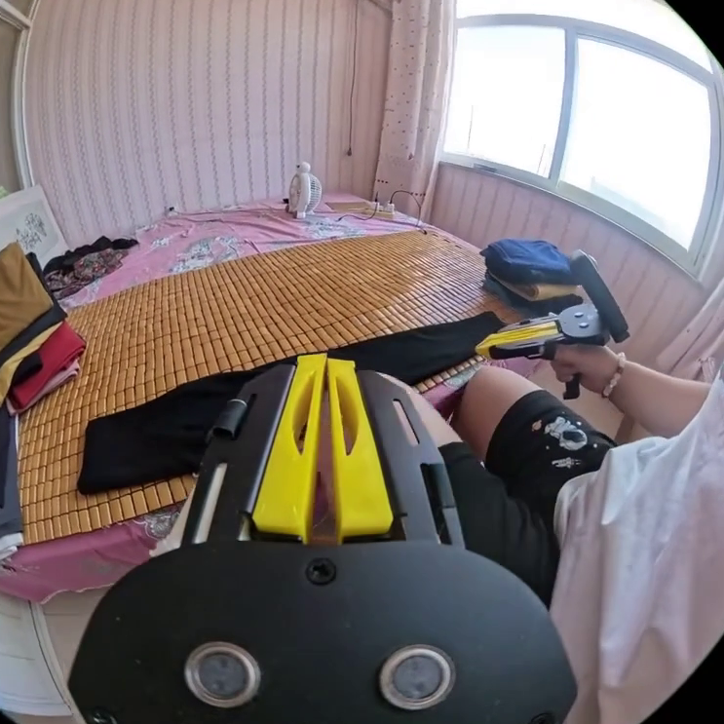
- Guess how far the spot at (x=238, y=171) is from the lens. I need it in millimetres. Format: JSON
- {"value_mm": 1950}
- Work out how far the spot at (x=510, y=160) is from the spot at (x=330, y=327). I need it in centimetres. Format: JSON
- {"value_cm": 236.7}
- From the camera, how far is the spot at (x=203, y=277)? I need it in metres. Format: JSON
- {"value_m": 1.009}
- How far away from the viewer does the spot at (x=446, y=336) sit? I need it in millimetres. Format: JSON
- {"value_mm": 846}
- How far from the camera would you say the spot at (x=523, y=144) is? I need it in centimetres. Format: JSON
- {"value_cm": 165.5}
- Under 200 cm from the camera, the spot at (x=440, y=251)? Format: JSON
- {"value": true}
